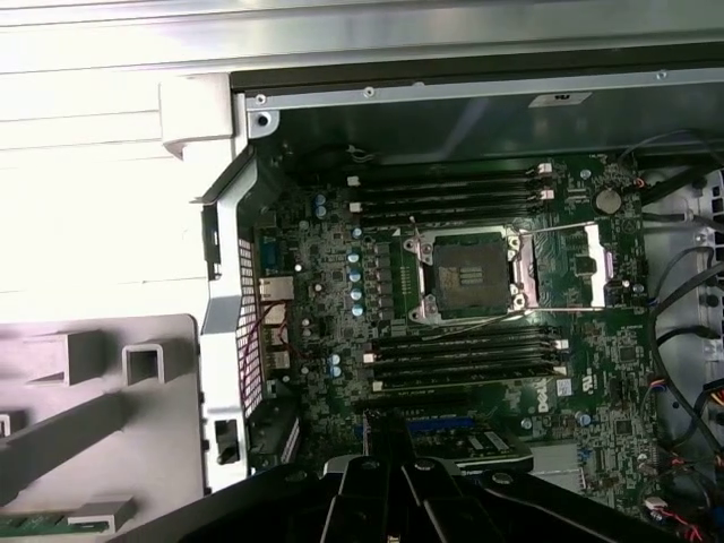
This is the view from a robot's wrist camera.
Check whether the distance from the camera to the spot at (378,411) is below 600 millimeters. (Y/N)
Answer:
Y
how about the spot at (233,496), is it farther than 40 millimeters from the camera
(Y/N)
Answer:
Y
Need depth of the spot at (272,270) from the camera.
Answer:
342 millimeters
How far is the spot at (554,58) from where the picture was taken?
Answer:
206 millimeters
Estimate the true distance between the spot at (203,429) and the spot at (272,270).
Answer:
148 millimeters
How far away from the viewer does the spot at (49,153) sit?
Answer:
371 millimeters
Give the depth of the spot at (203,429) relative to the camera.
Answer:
371 millimeters
